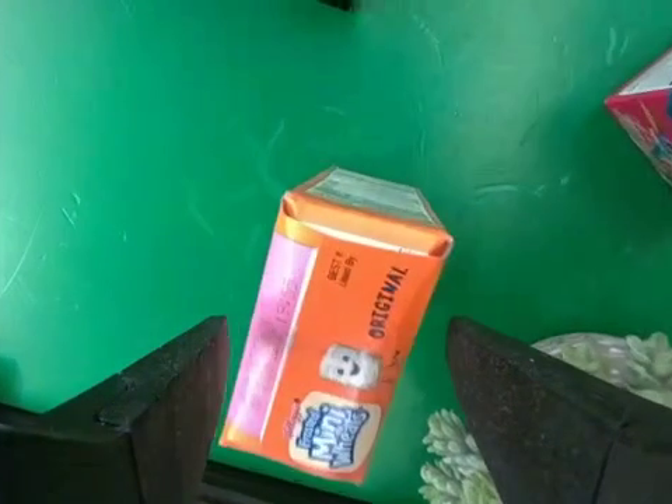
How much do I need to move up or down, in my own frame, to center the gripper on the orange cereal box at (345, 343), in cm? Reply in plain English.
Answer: Roughly 0.2cm down.
